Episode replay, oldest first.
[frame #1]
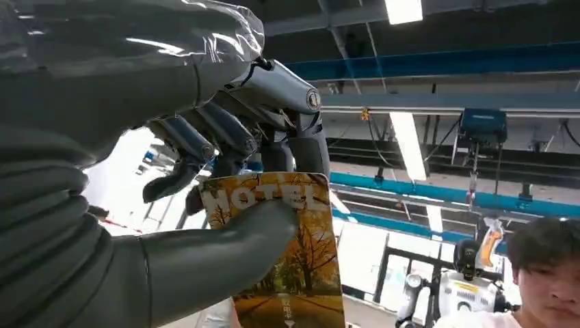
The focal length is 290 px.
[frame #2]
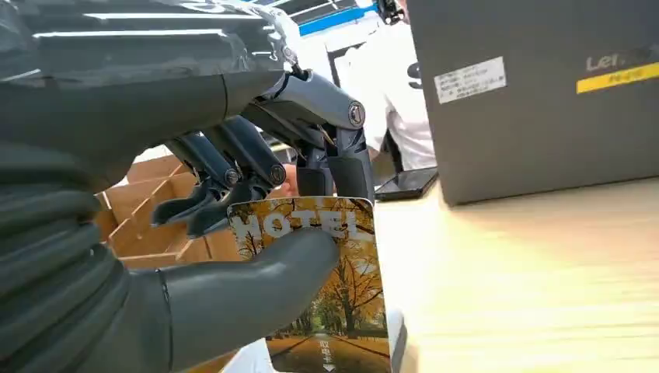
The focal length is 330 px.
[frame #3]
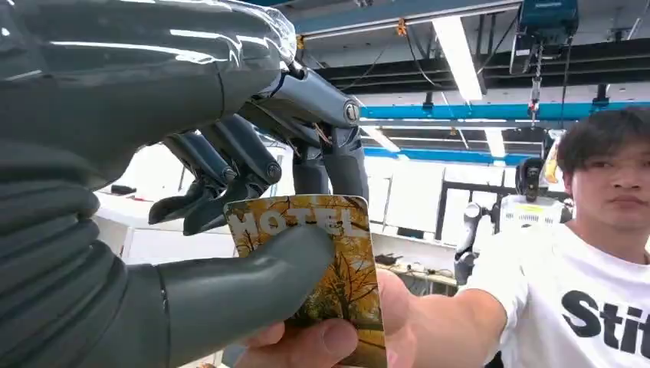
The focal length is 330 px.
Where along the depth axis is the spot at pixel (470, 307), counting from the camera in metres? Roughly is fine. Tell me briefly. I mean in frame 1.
I'd say 1.5 metres.

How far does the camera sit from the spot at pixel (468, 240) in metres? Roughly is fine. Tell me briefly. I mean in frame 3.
1.7 metres or so.

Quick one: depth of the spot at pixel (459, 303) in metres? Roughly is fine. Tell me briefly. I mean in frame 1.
The depth is 1.5 metres.

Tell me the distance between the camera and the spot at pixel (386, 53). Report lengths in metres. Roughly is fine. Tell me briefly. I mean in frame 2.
Around 0.8 metres.

